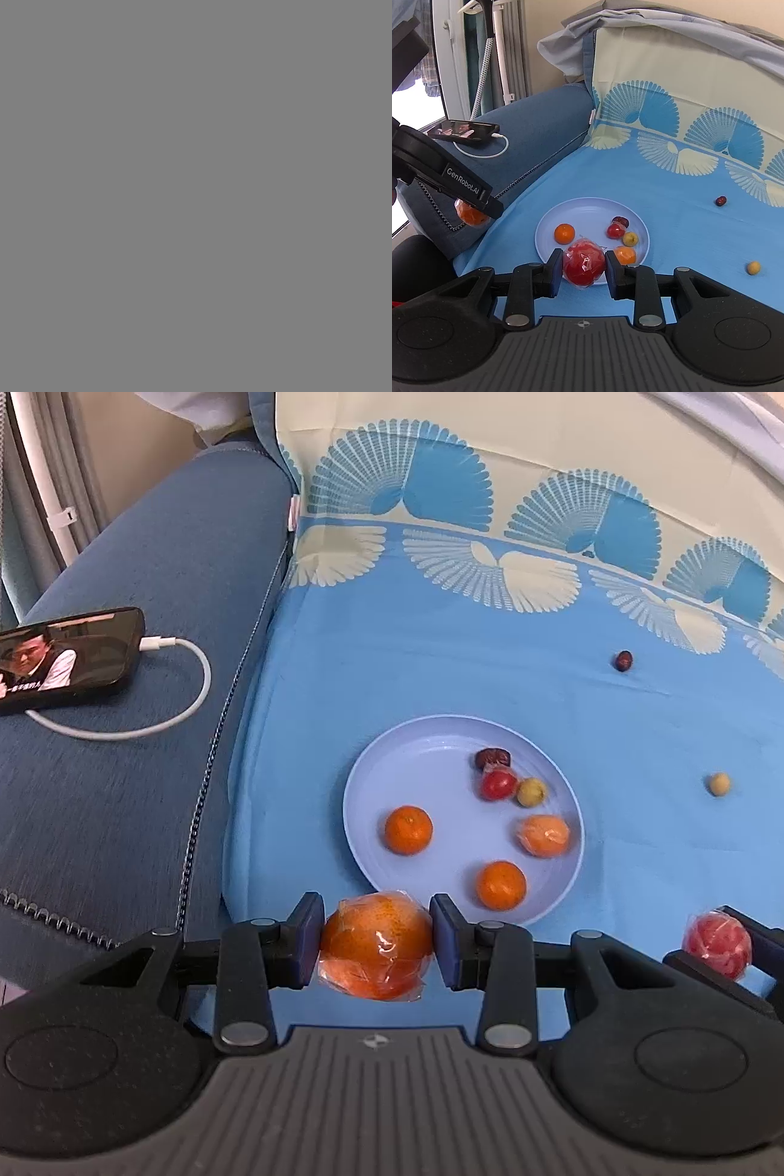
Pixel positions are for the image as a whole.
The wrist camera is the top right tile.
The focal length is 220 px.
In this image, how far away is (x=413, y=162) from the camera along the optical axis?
0.343ft

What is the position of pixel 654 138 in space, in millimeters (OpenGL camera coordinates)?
(214, 188, -692)

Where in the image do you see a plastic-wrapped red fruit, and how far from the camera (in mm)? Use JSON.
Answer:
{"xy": [584, 265], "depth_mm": 121}

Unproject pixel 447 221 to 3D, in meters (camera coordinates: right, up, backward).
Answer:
(-0.232, -0.040, -0.320)

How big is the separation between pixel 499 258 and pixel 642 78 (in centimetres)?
63.8

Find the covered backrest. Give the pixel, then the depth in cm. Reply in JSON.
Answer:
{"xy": [707, 90], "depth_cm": 55.6}

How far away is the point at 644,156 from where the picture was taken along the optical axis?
2.103ft

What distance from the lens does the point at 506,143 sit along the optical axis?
16.54 inches

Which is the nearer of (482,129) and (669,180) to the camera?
(482,129)

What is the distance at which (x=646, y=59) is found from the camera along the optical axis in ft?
1.962

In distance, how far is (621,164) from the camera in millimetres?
614

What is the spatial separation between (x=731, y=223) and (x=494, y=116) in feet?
1.967

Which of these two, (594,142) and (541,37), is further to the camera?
(541,37)

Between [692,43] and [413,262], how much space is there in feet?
2.856

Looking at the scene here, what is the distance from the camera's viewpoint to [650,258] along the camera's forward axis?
368 millimetres

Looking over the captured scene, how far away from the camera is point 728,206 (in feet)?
1.547

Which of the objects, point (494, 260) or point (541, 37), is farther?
point (541, 37)

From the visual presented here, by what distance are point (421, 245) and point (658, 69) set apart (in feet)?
2.489

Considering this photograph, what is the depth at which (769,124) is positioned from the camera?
496mm
